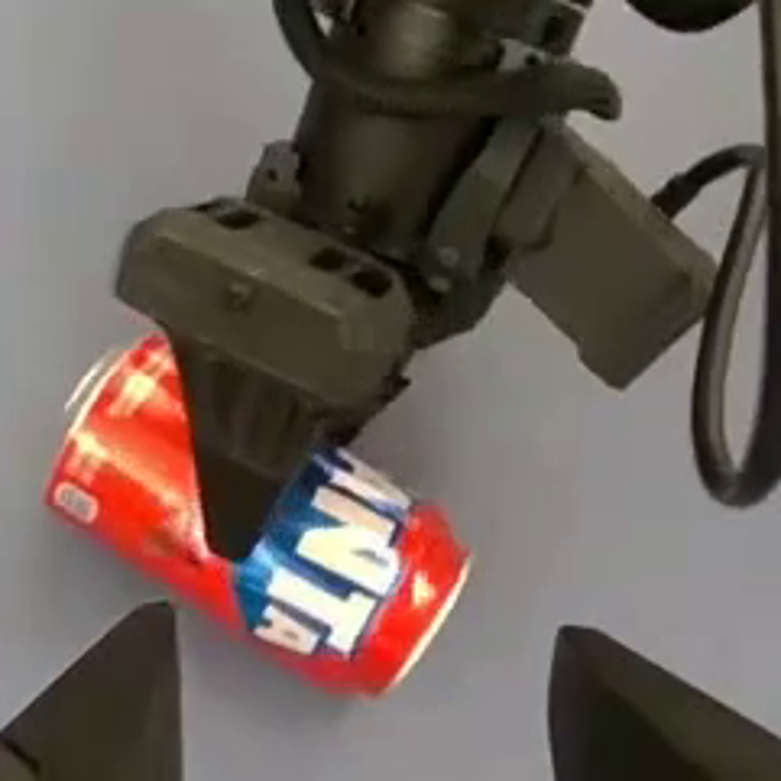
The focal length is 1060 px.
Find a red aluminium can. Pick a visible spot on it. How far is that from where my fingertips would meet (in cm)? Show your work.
Where the fingertips would meet: at (385, 677), depth ≈ 10.9 cm
Red aluminium can: at (348, 584), depth ≈ 27.9 cm
Ahead = object depth - fingertip depth = 27.9 - 10.9 = 17.0 cm
Right of the fingertips ≈ 0.7 cm
Down from the fingertips ≈ 0.4 cm
Straight-line distance = √(ahead² + right² + down²) = √(17.0² + 0.7² + 0.4²) = 17.0 cm
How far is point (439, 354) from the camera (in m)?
0.389
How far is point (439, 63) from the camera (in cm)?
22.6
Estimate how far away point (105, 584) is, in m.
0.334
